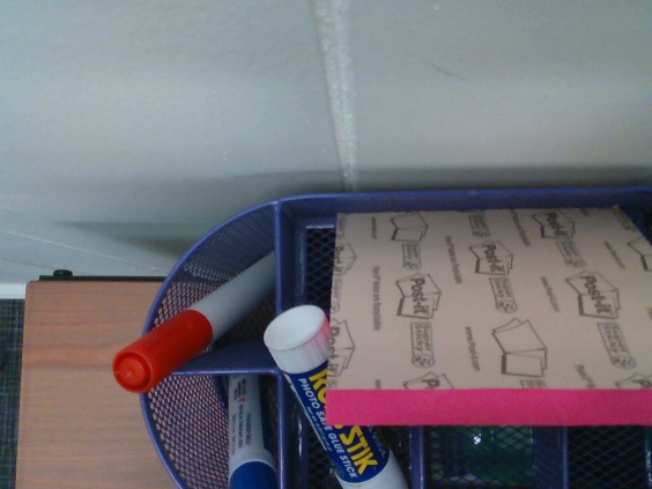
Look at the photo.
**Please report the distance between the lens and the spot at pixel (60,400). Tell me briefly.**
Somewhere near 32.7 cm.

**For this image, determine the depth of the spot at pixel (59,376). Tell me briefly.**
It's roughly 32.8 cm from the lens.

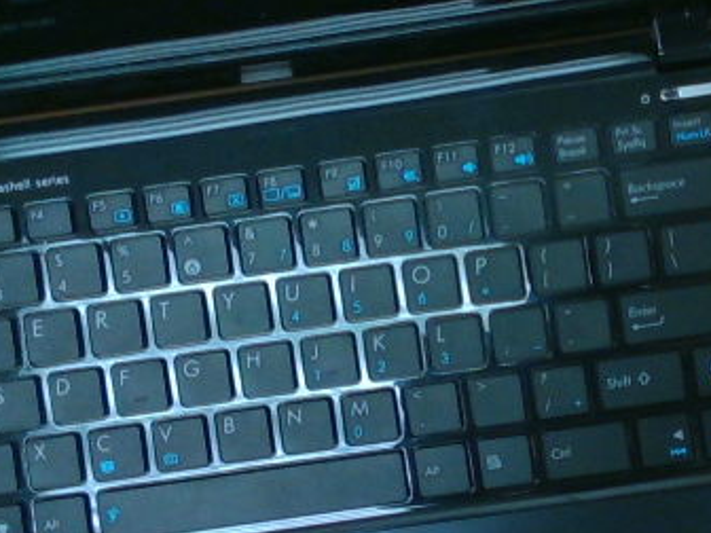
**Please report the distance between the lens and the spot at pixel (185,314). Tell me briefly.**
Somewhere near 30.1 cm.

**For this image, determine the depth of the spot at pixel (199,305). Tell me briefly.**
It's roughly 30.0 cm from the lens.

